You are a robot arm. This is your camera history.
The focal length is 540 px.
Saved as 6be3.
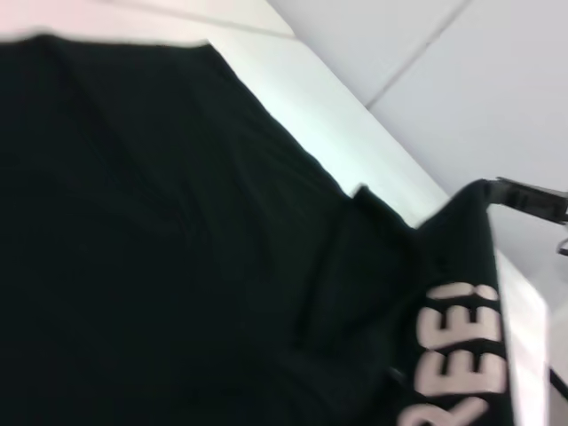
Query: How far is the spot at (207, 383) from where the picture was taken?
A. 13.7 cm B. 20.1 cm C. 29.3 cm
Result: C
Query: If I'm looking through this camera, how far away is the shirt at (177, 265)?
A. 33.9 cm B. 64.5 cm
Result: A
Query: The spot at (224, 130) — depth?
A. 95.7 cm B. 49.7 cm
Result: B
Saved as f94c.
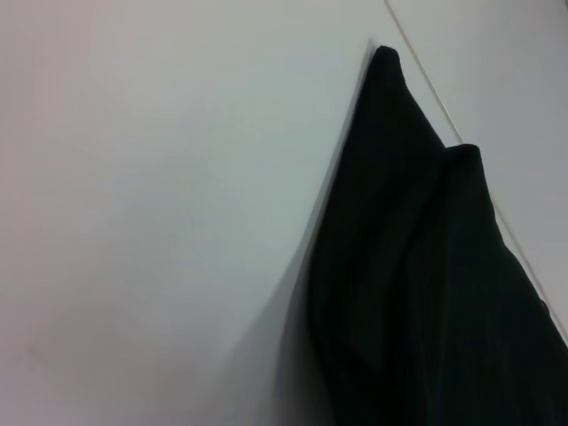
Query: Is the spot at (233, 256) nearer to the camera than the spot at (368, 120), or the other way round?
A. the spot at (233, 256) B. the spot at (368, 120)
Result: A
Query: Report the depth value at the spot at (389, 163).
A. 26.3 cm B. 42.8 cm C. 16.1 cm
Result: A
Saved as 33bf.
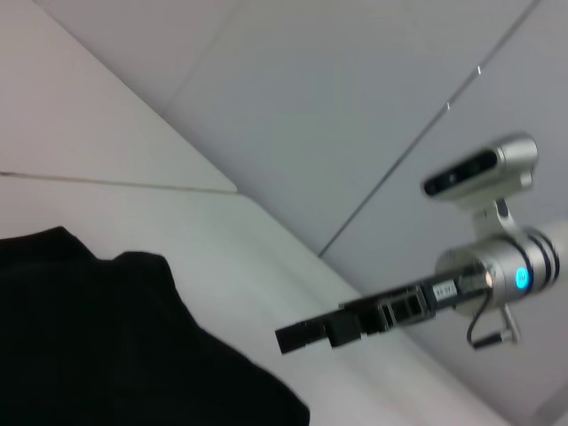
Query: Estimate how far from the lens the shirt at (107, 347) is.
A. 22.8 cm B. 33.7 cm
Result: B
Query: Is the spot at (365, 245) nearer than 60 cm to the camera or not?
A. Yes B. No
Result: B
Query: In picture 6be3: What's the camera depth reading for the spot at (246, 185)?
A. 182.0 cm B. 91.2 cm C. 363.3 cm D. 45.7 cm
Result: D
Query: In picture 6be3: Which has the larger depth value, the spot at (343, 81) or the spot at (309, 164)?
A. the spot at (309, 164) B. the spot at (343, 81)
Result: B
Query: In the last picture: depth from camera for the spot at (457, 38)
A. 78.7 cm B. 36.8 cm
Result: A
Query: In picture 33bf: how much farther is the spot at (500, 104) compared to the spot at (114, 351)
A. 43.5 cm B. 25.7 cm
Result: A
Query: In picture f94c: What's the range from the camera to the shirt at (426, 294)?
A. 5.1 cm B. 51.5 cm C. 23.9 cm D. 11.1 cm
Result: C
